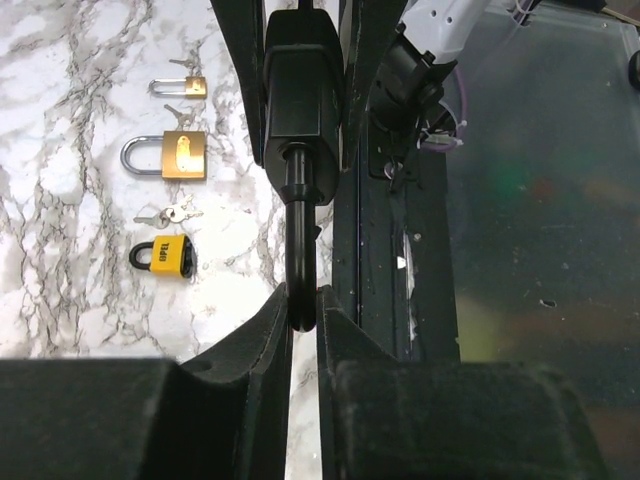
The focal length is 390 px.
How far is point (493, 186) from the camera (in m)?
0.57
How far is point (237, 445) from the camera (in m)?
0.06
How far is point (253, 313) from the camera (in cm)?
45.1
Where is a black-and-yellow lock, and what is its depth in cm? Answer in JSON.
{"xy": [172, 250], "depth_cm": 42.9}
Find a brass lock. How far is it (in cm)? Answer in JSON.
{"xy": [183, 147], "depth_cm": 48.6}
